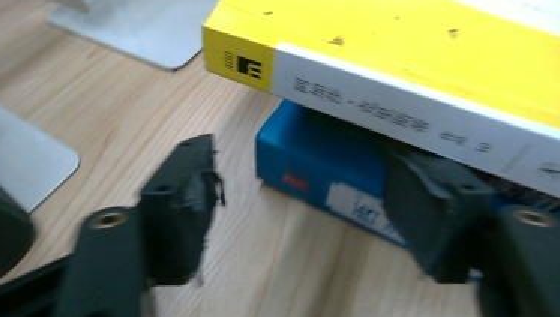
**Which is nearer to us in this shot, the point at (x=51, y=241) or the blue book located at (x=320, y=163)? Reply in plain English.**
The blue book located at (x=320, y=163), it seems.

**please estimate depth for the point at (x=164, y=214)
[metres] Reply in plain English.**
Roughly 0.063 metres.

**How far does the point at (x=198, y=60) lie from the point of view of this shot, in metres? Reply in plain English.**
Estimated at 0.209 metres.

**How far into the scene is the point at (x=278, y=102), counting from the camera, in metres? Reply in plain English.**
The camera is 0.185 metres from the point at (x=278, y=102).

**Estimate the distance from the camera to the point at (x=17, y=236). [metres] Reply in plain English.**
0.134 metres from the camera.

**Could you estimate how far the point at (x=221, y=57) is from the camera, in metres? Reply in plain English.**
About 0.097 metres from the camera.

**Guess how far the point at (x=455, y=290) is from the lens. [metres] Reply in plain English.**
Its depth is about 0.122 metres.

